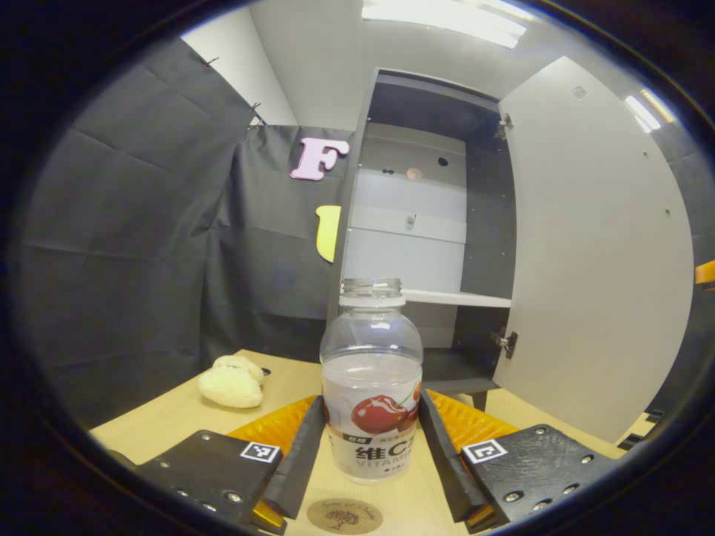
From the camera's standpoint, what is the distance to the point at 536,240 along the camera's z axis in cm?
24.6

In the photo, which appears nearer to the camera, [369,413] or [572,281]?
[369,413]

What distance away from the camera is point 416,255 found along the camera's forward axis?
1.520ft

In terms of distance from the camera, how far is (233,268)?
76.8 centimetres

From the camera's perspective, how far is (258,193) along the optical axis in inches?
31.96

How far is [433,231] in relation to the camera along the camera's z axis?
46.8 centimetres

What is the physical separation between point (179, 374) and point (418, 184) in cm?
110.1

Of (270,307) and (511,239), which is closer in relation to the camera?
(511,239)

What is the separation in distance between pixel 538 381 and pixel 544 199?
26.1 centimetres

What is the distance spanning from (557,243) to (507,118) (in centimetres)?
28.6

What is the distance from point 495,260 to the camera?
13.69 inches

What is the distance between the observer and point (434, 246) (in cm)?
47.1

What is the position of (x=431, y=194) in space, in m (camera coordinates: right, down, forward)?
(0.157, -0.180, 0.472)

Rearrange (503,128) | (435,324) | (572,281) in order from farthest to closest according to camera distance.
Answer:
(435,324), (503,128), (572,281)

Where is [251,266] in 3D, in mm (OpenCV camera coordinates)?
(-373, -6, 780)

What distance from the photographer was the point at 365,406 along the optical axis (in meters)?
0.095

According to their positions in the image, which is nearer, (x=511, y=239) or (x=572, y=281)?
(x=572, y=281)

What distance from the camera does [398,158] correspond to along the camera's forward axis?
461mm

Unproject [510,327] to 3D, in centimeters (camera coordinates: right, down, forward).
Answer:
(21.7, 9.7, 27.9)

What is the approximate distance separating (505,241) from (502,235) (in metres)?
0.015

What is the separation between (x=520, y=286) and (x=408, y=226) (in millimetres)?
253

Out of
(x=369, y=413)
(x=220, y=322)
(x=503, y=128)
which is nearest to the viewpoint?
(x=369, y=413)

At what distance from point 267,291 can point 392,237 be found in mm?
531
